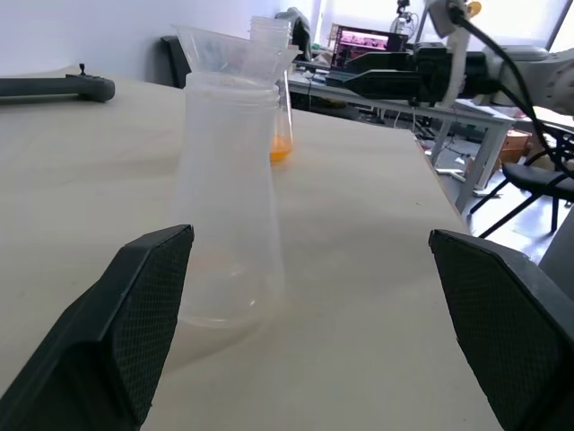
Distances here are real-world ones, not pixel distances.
The distance from the point at column 509, row 402 to the point at column 363, row 66 is 39 cm.
The camera's distance to the point at column 300, row 284 comes out to 25 cm.
Going straight from the point at column 241, row 316 to the point at column 135, row 298 covers 16 cm.
Of the point at column 135, row 298 and the point at column 378, row 87, the more remote from the camera is the point at column 378, row 87.
The camera is separated from the point at column 241, row 316 by 21 cm.
